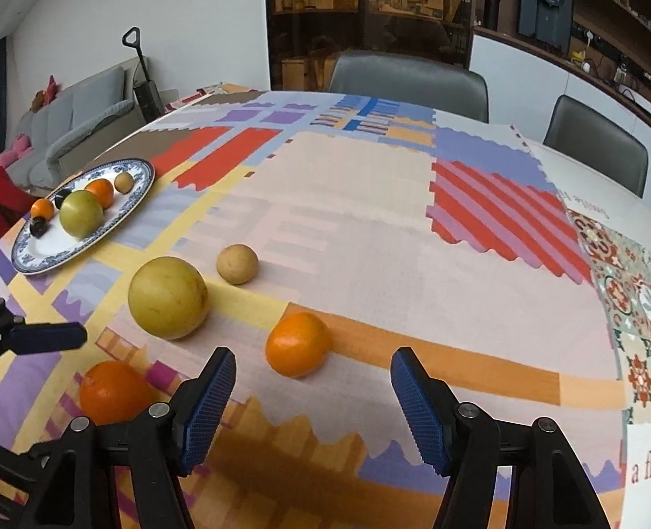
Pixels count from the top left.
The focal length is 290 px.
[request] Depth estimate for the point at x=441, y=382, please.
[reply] Looks like 8.9 cm.
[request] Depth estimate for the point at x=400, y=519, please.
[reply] Looks like 9.7 cm.
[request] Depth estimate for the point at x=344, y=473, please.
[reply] Looks like 11.5 cm.
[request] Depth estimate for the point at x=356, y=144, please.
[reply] Looks like 36.3 cm.
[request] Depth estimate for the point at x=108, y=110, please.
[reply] Looks like 137.0 cm.
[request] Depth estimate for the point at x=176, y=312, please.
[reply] Looks like 14.0 cm.
